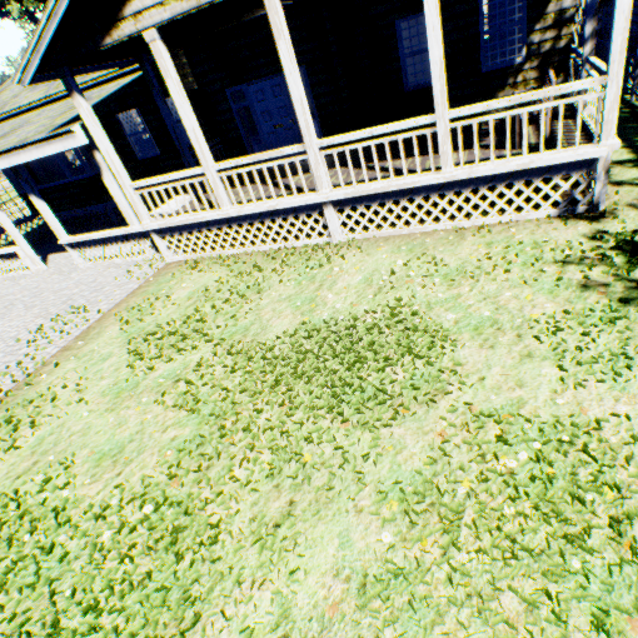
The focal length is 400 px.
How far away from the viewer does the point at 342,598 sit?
3.05 meters

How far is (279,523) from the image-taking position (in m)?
3.75

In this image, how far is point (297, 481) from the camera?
13.5 ft

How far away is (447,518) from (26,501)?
16.6 feet

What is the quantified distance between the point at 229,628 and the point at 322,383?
274 cm

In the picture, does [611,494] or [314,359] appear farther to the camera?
[314,359]

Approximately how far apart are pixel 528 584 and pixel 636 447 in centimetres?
162

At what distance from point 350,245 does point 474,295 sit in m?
3.41

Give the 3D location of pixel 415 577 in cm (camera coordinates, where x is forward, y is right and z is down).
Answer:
(301, 77, 204)

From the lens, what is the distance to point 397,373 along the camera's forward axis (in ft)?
16.2

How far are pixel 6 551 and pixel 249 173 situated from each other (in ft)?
36.8

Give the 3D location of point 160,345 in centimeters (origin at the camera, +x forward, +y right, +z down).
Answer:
(731, -279, 50)

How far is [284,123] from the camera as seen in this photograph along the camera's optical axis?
38.8ft

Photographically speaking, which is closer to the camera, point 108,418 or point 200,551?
point 200,551

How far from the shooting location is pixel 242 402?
5.40 metres

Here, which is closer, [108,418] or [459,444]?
[459,444]

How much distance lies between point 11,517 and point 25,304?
8.55 metres

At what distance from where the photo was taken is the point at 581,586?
262 cm

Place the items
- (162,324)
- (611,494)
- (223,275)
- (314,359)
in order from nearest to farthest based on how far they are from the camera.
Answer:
1. (611,494)
2. (314,359)
3. (162,324)
4. (223,275)

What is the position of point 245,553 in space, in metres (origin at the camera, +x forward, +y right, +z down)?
(3.61, -0.66, 2.16)

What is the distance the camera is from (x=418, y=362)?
16.6 ft

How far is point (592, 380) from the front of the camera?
13.2 ft

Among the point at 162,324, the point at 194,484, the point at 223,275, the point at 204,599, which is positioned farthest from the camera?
the point at 223,275
